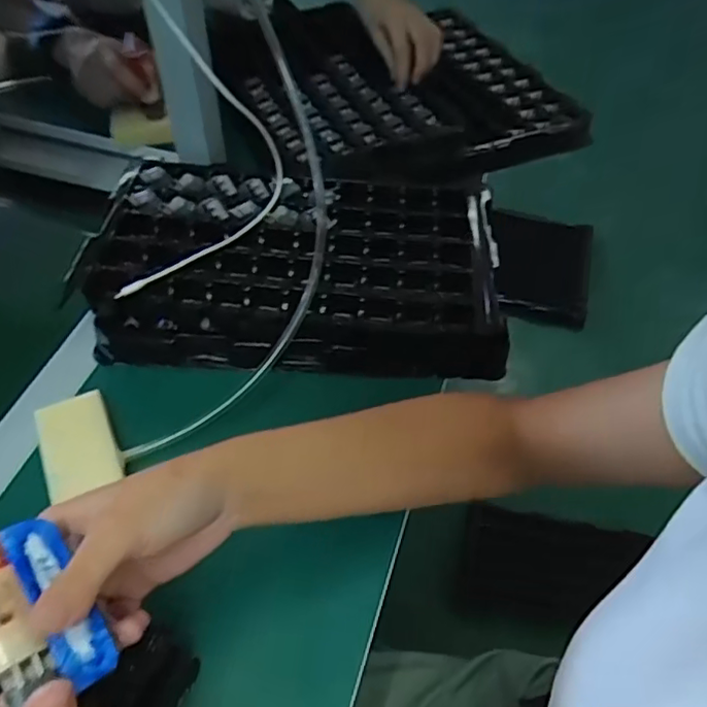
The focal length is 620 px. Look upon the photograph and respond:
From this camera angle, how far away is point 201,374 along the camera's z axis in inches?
21.29

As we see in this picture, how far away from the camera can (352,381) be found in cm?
54.2

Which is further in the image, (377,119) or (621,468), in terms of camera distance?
(377,119)

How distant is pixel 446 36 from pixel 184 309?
0.58 metres

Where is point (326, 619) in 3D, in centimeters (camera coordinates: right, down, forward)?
(-2.0, 19.7, 45.6)

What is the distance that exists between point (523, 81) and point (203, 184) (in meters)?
0.47

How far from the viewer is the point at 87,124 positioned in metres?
0.77

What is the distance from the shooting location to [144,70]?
68.2 cm

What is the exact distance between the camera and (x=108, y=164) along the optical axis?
743mm

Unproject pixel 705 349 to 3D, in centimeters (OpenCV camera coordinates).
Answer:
(16.8, -0.2, 29.5)

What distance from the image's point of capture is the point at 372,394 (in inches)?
21.27

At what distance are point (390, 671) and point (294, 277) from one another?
354 millimetres

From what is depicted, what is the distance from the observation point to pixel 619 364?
1643 millimetres

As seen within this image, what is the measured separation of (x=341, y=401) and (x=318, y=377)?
0.03 m

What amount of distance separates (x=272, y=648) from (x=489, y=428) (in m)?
0.22

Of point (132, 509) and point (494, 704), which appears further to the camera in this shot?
point (494, 704)

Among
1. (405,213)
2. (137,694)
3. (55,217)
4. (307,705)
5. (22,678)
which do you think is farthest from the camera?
(55,217)

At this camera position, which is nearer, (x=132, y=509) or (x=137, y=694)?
(x=132, y=509)

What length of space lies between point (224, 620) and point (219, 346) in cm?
22.1

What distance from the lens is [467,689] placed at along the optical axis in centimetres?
52.6

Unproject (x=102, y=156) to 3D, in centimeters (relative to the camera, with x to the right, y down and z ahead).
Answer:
(-30.3, -23.9, 74.6)

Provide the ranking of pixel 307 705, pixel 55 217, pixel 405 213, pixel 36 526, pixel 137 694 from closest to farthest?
pixel 36 526
pixel 137 694
pixel 307 705
pixel 405 213
pixel 55 217

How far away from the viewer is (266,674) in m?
0.44
